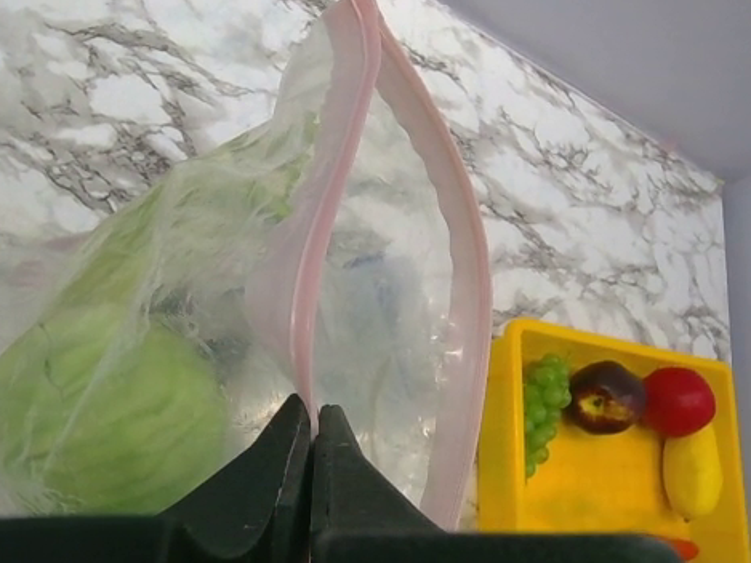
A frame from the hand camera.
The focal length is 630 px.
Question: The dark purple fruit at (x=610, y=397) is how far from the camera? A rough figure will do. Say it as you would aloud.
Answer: Sixty centimetres.

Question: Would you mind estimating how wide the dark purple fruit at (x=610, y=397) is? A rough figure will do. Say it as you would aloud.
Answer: Seven centimetres.

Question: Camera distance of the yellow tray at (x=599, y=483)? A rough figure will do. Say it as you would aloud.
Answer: Sixty-seven centimetres.

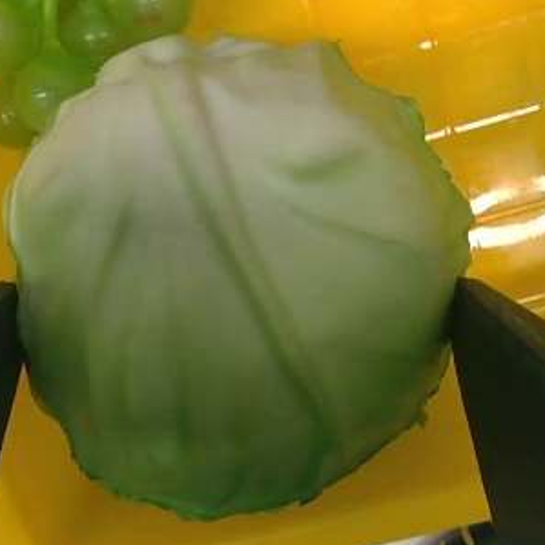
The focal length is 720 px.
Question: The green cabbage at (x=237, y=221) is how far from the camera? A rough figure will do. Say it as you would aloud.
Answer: Eleven centimetres.

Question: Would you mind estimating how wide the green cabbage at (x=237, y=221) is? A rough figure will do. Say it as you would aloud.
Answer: Eight centimetres.

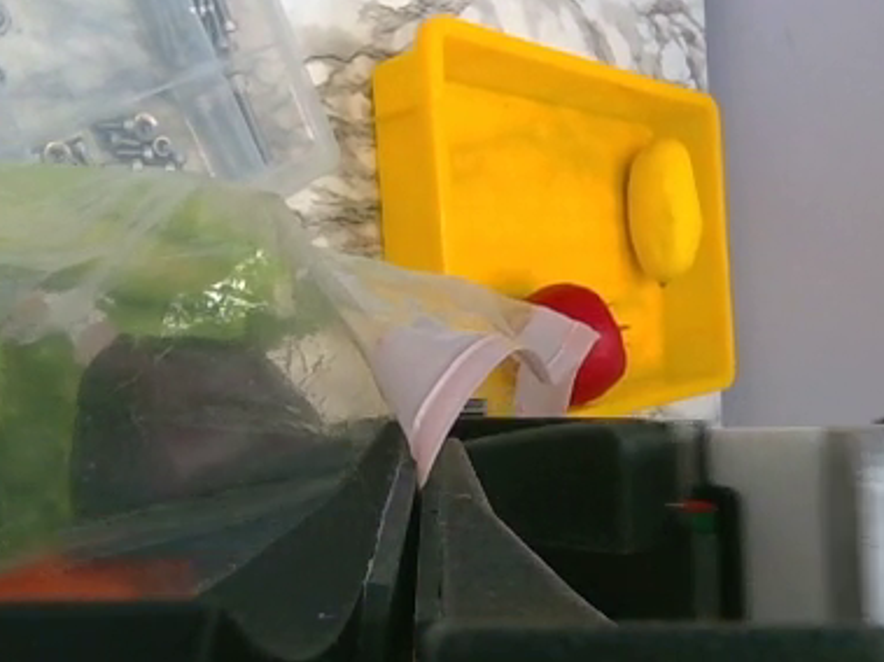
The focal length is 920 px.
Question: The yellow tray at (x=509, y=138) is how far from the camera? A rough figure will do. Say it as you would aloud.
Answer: Sixty-five centimetres.

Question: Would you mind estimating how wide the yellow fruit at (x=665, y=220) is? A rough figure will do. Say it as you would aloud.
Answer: Six centimetres.

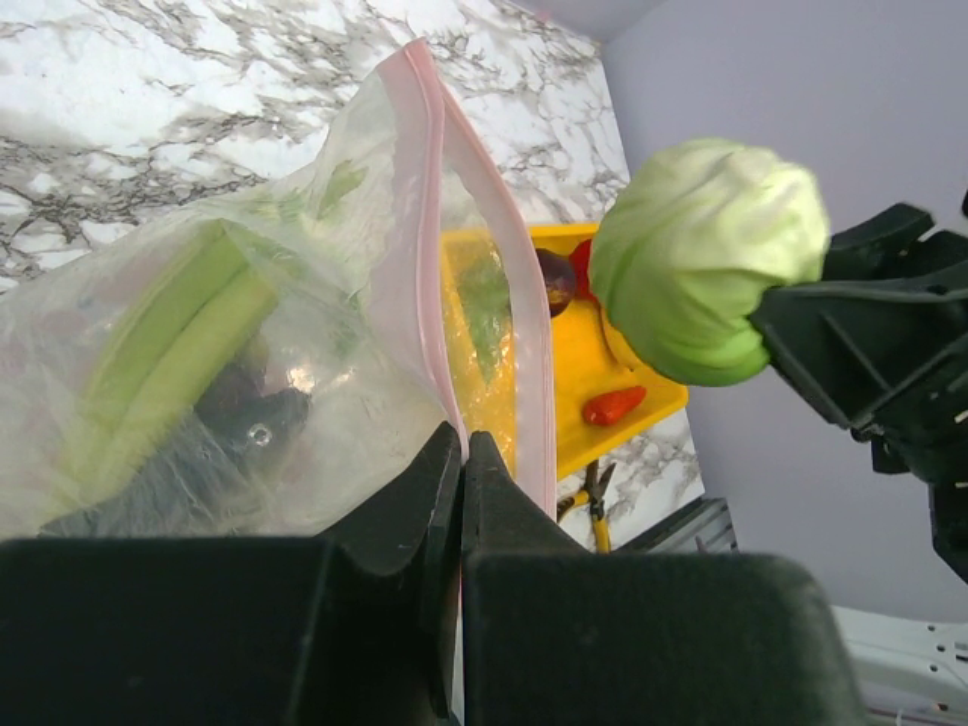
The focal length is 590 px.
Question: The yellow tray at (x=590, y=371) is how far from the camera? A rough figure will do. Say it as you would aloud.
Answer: Seventy-three centimetres.

